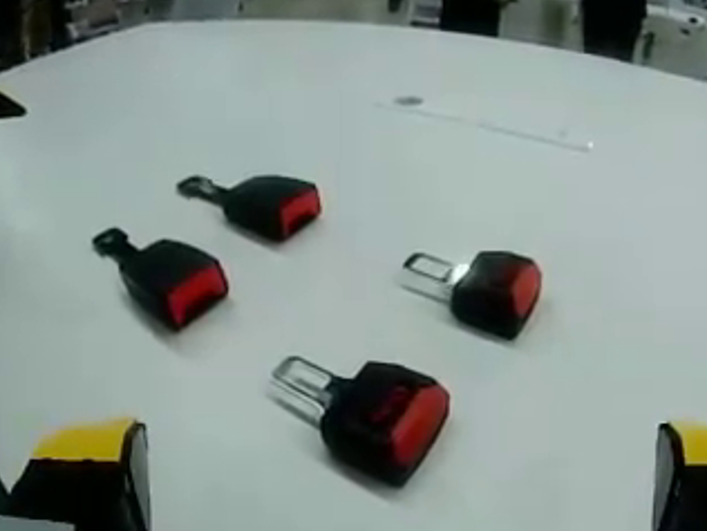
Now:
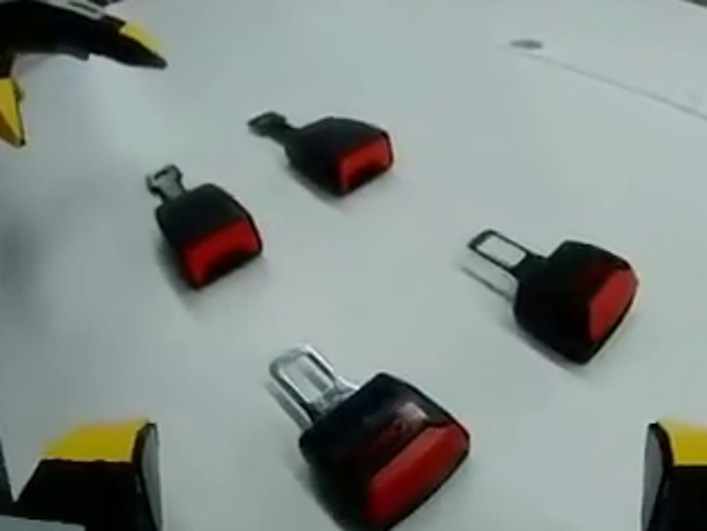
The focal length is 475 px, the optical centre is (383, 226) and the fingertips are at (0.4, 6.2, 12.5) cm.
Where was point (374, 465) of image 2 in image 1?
[388, 422]
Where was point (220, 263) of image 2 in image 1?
[195, 305]
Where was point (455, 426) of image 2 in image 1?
[440, 388]
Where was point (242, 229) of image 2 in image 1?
[212, 273]
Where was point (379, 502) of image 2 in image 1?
[400, 451]
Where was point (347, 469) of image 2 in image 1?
[365, 436]
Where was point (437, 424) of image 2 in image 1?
[428, 387]
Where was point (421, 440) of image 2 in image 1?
[417, 398]
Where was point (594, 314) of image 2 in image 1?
[516, 298]
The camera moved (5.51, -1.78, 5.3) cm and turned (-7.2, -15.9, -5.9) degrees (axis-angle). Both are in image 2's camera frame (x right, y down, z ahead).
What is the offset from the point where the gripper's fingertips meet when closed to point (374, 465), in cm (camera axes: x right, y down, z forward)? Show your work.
Same point in image 1: (388, 422)
Lens distortion: large, but it has little effect on this depth
Corrected for the turn = (388, 422) rotated by (7.2, 15.9, 5.9) degrees = (503, 367)
Shift in x = 503 - 374 = 129 px
Pixels from centre = 503 - 383 = 120 px
Depth = (focal length × move right - pixels from centre × move ahead) / shift = (475 × 5.51 - 120 × 5.3) / 129 = (2617.25 - 636) / 129 = 1981.25 / 129 = 15.4 cm
Right of the camera ≈ -0.3 cm
Down from the camera ≈ 8.5 cm
Offset = (right, down, depth) - fingertips = (-0.3, 8.5, 15.4) - (0.4, 6.2, 12.5) = (-0.7, 2.3, 2.9) cm
Between the fingers? no
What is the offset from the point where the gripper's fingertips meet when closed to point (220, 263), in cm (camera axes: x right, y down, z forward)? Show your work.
Same point in image 1: (195, 305)
Lens distortion: small
Corrected for the turn = (195, 305) rotated by (7.2, 15.9, 5.9) degrees = (333, 229)
Shift in x = 333 - 220 = 113 px
Pixels from centre = 333 - 383 = -50 px
Depth = (focal length × move right - pixels from centre × move ahead) / shift = (475 × 5.51 - (-50) × 5.3) / 113 = (2617.25 - (-265)) / 113 = 2882.25 / 113 = 25.5 cm
Right of the camera ≈ -9.2 cm
Down from the camera ≈ 2.0 cm
Offset = (right, down, depth) - fingertips = (-9.2, 2.0, 25.5) - (0.4, 6.2, 12.5) = (-9.6, -4.2, 13.0) cm
Between the fingers? no
